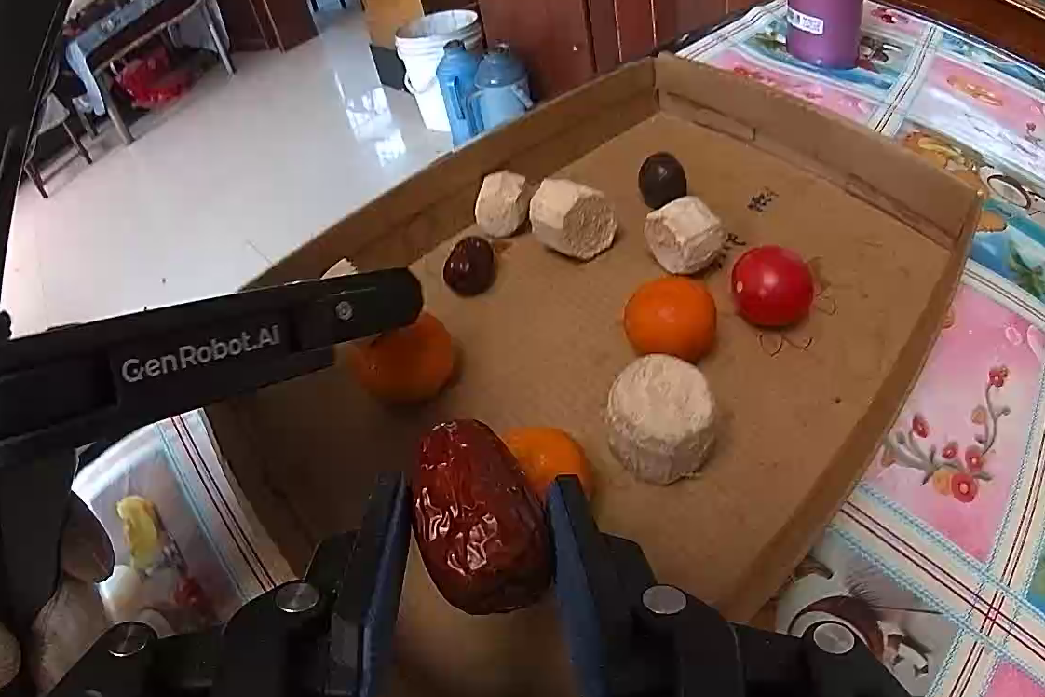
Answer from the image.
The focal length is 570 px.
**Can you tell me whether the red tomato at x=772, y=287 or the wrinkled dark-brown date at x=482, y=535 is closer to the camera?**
The nearer one is the wrinkled dark-brown date.

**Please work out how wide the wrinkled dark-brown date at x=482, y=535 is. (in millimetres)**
roughly 25mm

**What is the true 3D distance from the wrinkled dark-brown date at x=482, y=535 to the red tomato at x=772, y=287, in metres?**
Somewhere around 0.14m.

